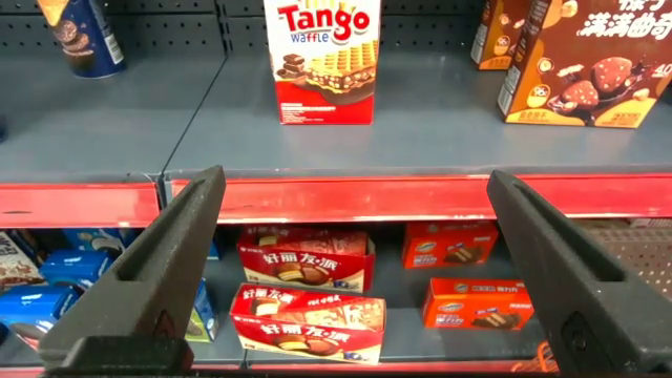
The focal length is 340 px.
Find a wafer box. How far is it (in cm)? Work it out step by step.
Location: (322, 30)
Endpoints: (271, 62), (377, 62)
Size in the image = 377 − 271 = 106 px
Actual size ≈ 10.9 cm
Depth = focal length × actual size / size in the image = 340 × 10.9 / 106 = 35.0 cm
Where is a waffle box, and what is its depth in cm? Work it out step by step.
Location: (295, 321)
Endpoints: (231, 314), (384, 333)
Size in the image = √((384 − 231)² + (333 − 314)²) = 154 px
Actual size ≈ 24.0 cm
Depth = focal length × actual size / size in the image = 340 × 24.0 / 154 = 53.0 cm
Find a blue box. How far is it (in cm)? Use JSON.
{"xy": [74, 268], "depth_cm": 58.0}
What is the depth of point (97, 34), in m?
0.438
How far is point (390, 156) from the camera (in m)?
0.340
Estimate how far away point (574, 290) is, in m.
0.078
